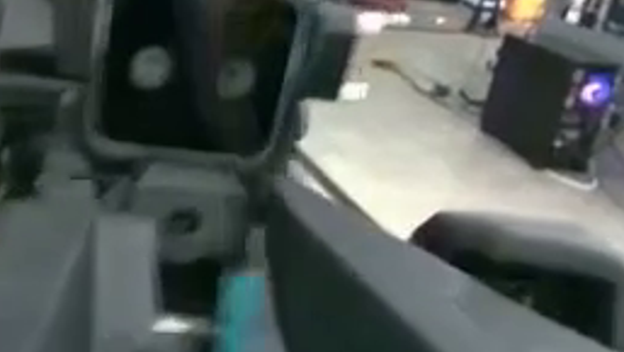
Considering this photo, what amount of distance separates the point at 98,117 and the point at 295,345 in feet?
0.295

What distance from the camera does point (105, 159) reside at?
0.571ft

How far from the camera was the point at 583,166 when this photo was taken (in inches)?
142.66

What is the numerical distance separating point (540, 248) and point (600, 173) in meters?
3.620

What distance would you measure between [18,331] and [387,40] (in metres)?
5.105

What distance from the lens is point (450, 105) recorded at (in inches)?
164.56

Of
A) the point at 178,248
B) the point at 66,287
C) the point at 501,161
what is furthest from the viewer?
the point at 501,161

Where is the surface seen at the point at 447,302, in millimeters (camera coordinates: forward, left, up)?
(79, -12, -11)

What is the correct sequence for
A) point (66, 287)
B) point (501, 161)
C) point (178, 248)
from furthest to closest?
point (501, 161) → point (178, 248) → point (66, 287)

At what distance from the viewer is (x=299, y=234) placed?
97 millimetres

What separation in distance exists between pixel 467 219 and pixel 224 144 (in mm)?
53

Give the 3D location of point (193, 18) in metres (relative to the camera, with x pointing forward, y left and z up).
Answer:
(0.165, 0.025, 0.033)

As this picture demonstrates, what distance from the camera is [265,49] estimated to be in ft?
0.555

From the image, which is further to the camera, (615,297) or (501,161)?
(501,161)

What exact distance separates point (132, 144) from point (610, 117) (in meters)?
3.928

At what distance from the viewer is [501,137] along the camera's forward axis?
371.3 centimetres

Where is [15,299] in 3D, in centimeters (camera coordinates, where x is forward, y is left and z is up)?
(6.8, 2.6, -1.1)

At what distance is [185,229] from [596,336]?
8.6cm

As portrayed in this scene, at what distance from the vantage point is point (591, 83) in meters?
3.476

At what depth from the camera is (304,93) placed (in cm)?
17.7

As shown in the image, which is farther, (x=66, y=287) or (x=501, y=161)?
(x=501, y=161)

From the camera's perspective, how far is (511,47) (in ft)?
12.035
